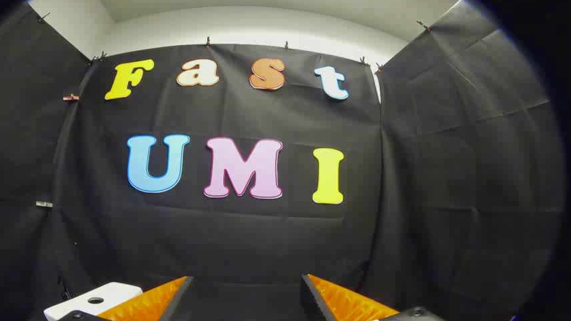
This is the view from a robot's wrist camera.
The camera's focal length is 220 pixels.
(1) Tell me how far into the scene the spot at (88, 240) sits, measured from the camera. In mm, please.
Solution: 701
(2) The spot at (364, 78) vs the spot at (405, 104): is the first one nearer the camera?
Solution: no
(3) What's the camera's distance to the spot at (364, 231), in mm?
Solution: 990
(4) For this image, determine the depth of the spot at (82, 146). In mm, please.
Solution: 798
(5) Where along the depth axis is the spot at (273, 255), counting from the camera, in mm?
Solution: 893
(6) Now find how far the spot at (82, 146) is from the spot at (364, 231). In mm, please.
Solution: 1633
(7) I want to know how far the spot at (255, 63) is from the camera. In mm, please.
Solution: 1127
